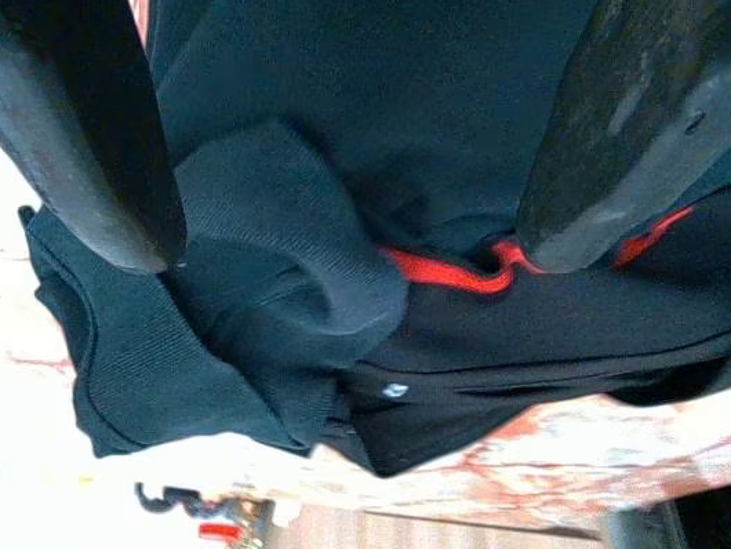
How far is the spot at pixel 413,262 from where the picture was taken in millimetres?
Roughly 198 millimeters.
how far between the spot at pixel 87,131 and the spot at pixel 593,128
(in millimetres)
Roughly 64 millimeters.
I'd like the distance from the camera to the spot at pixel 87,131. (in millimetres)
Roughly 62 millimeters.
What depth would a depth sensor at the camera report for the spot at pixel 593,128 in millimetres?
Roughly 76 millimeters.
Compare the depth of the spot at pixel 373,251 and the spot at pixel 571,319. Which is farther?
The spot at pixel 571,319.
How far is the spot at pixel 326,422 located from the spot at pixel 373,251 in millimetres?
Roughly 109 millimeters.
How far back from the lens is the spot at pixel 437,546 in millimetres?
Roughly 887 millimeters.
Guess how far the spot at pixel 326,422 is from the lens. (in millimetres)
Roughly 254 millimeters.
